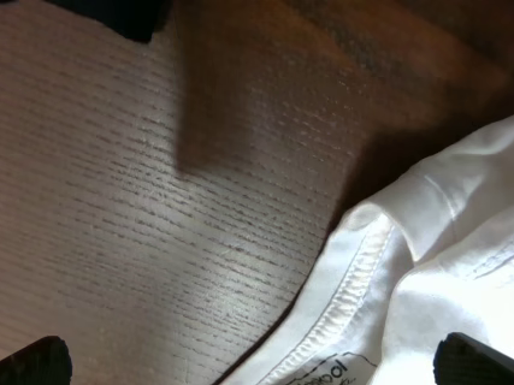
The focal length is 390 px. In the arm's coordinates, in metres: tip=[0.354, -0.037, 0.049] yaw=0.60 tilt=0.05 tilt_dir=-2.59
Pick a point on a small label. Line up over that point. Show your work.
Small label: at (337, 378)
Going straight down, the gripper lands at: (258, 236)
Gap right in the picture ≈ 0.037 m
Gap up in the picture ≈ -0.068 m
Picture right, in the arm's axes = (cos(yaw), sin(yaw)) = (cos(0.60), sin(0.60)) = (0.825, 0.565)
Picture up, in the arm's axes = (-sin(yaw), cos(yaw)) = (-0.565, 0.825)
Move = gap right · picture right + gap up · picture up = 0.037 · (0.825, 0.565) + (-0.068) · (-0.565, 0.825) = (0.069, -0.035) m
Goal = tip + move = (0.354, -0.037) + (0.069, -0.035) = (0.423, -0.072) m
Length of the move = √(0.069² + (-0.035)²) = 0.077 m
Already lined up (within 0.02 m)? 0.077 ≥ 0.02, so no
